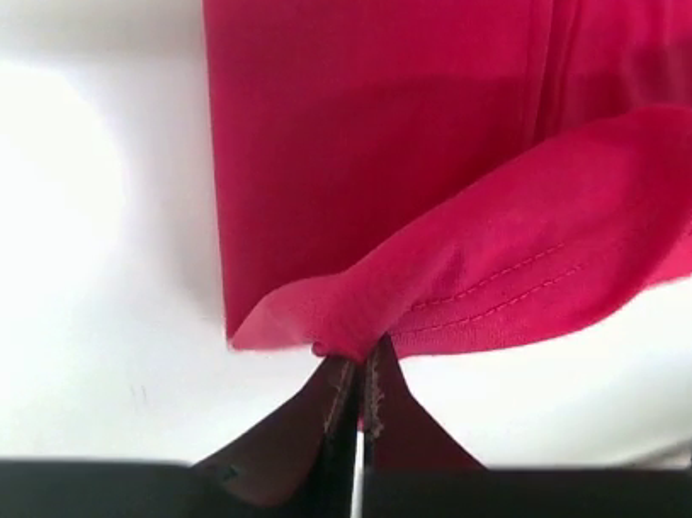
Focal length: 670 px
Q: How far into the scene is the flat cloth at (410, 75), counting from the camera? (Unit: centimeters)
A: 20.6 centimeters
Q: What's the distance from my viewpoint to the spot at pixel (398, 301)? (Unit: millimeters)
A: 134 millimeters
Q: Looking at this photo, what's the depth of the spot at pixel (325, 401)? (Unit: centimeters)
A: 10.3 centimeters
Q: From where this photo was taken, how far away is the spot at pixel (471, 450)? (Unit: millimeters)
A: 353 millimeters
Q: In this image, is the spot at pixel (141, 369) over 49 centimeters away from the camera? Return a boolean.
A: False
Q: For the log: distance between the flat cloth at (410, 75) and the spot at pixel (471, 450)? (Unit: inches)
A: 8.8 inches
